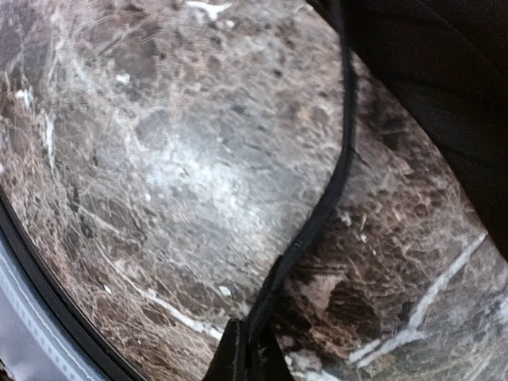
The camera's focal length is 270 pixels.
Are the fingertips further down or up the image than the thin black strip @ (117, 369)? up
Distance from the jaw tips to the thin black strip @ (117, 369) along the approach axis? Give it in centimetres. 1.4
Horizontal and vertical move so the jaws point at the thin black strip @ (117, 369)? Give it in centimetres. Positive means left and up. [+8.8, -8.3]
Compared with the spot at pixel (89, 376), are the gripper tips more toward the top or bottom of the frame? top
